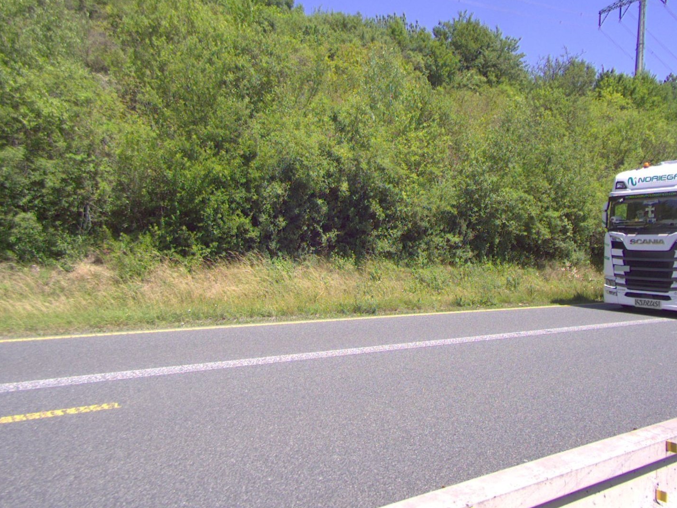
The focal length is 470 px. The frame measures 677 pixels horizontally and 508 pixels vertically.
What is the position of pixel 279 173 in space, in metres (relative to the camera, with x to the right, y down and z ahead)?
(-1.68, -2.19, 13.24)

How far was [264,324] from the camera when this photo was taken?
8.45 metres

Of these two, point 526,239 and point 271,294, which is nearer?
point 271,294

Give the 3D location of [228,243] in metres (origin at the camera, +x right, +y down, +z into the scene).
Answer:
(-2.97, -0.28, 12.55)

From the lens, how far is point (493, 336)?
8138 mm

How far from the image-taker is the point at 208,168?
11529 mm

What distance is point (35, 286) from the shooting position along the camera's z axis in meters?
9.64

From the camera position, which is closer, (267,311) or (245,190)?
(267,311)

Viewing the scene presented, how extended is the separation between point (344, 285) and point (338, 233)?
3186 millimetres

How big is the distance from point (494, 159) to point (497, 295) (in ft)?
30.1

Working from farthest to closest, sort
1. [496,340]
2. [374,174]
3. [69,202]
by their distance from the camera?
1. [374,174]
2. [69,202]
3. [496,340]

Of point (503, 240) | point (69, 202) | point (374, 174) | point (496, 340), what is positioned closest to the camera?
point (496, 340)

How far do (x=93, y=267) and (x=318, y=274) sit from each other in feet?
18.7

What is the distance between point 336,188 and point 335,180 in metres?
0.58

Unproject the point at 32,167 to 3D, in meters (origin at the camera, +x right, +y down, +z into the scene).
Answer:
(-7.24, -1.97, 10.82)

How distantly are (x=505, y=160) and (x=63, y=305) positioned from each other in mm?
15490

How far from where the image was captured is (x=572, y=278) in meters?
19.4

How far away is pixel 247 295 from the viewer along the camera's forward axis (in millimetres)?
11041

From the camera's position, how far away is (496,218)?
58.5ft

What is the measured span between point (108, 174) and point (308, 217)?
5.49 meters

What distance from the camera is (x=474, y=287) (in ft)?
51.0

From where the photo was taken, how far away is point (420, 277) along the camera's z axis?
14.8 meters

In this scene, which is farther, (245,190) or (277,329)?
(245,190)
